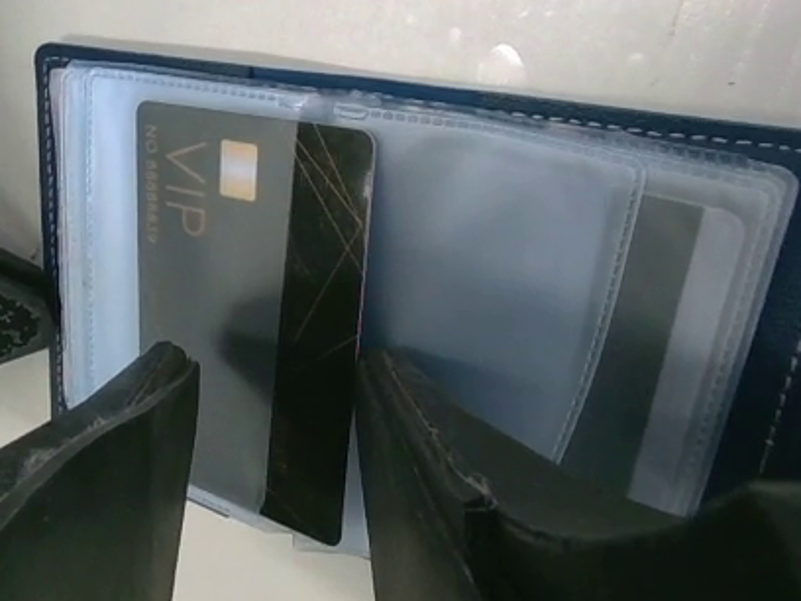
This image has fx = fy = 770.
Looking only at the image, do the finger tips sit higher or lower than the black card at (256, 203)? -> Lower
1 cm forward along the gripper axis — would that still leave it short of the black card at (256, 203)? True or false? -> True
